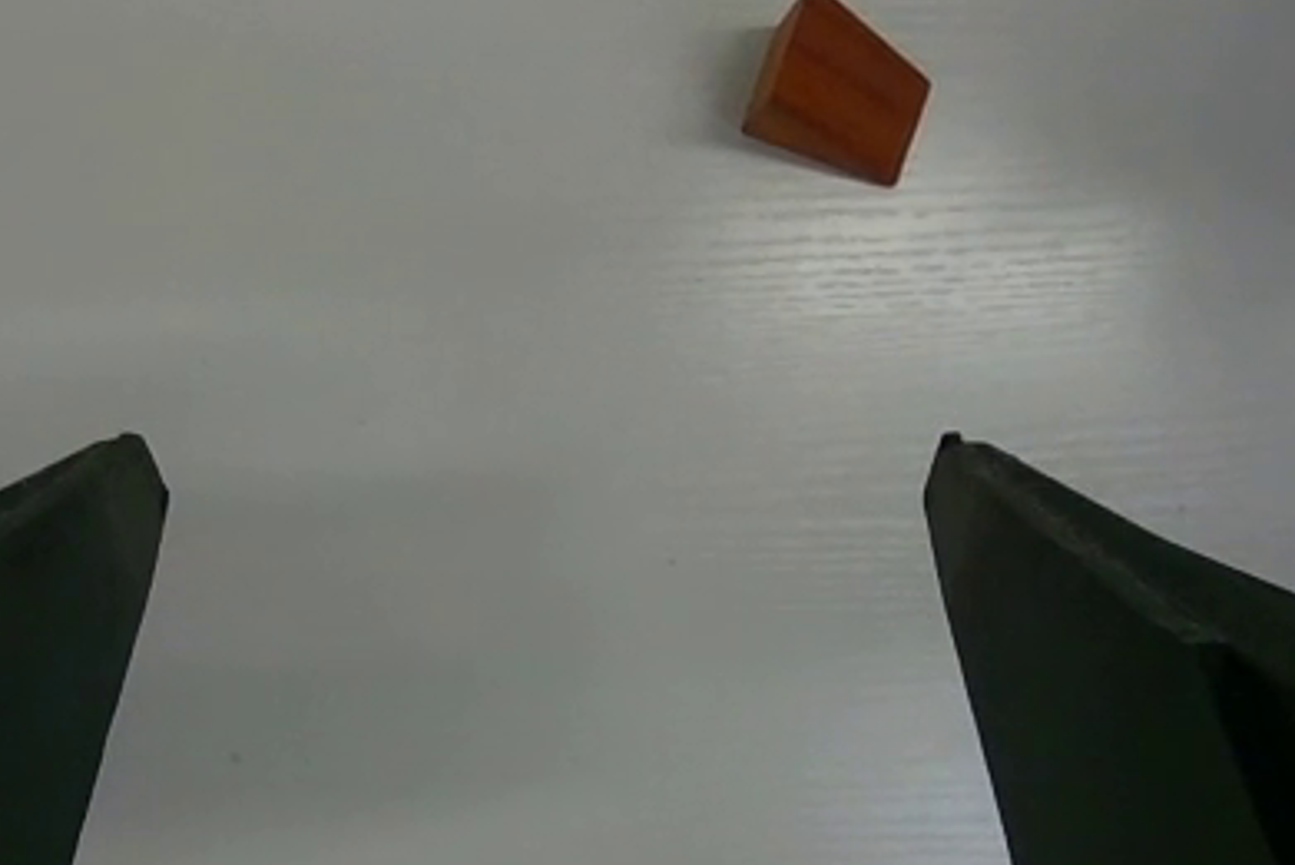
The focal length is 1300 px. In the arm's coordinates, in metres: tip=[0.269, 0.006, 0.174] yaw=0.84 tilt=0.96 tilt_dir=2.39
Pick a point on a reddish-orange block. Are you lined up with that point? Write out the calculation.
Reddish-orange block: pixel (836, 97)
Spot straight below the gripper: (542, 444)
Offset right in the picture ~ 0.068 m
Offset up in the picture ~ 0.080 m
Picture right, in the arm's axes = (cos(yaw), sin(yaw)) = (cos(0.84), sin(0.84)) = (0.667, 0.745)
Picture up, in the arm's axes = (-sin(yaw), cos(yaw)) = (-0.745, 0.667)
Move = offset right * picture right + offset up * picture up = 0.068 * (0.667, 0.745) + 0.080 * (-0.745, 0.667) = (-0.014, 0.104) m
New position = tip + move = (0.269, 0.006) + (-0.014, 0.104) = (0.255, 0.110) m
Distance to move = sqrt((-0.014)**2 + 0.104**2) = 0.105 m
Lined up (within 0.02 m)? 0.105 >= 0.02, so no
